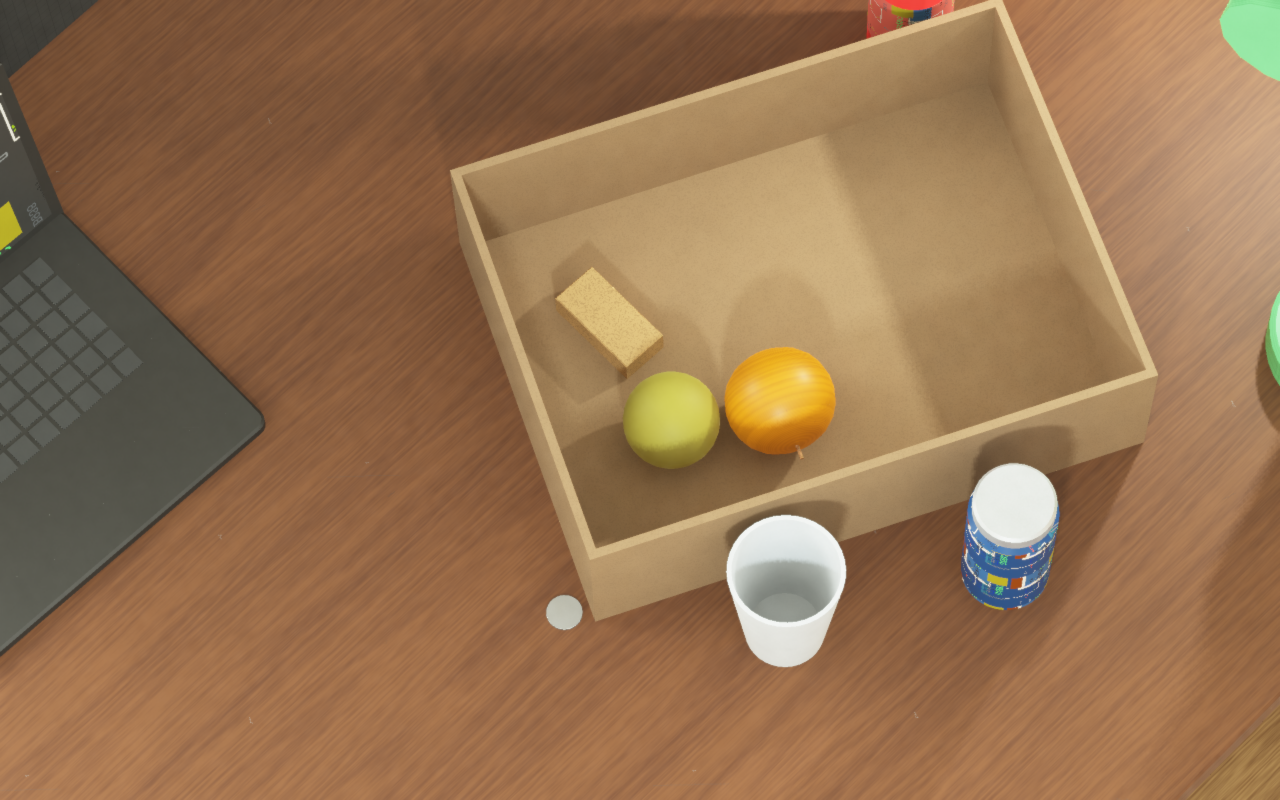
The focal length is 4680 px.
Prompt: Tell me how far into the scene the box seen at (x=609, y=322) sits, measured from the camera. I need it in feet. Answer in a sentence.
Response: It's about 10.7 ft away.

Prompt: Guess how far the spot at pixel (x=1259, y=126) is from the lens. I need it in feet. Tell me briefly.
Response: 10.9 ft from the camera.

Prompt: What distance is the ball seen at (x=671, y=420) from the camera at (feet)? Tell me briefly.
Response: Roughly 10.4 ft from the viewpoint.

